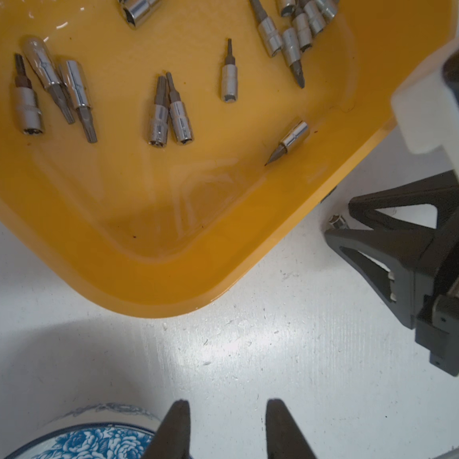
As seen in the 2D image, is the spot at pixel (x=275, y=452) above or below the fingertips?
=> Below.
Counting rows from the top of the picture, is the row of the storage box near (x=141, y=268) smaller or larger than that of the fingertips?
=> Smaller.
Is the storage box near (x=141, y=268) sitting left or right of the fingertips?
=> Left.
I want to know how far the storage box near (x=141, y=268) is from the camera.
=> 0.162m.
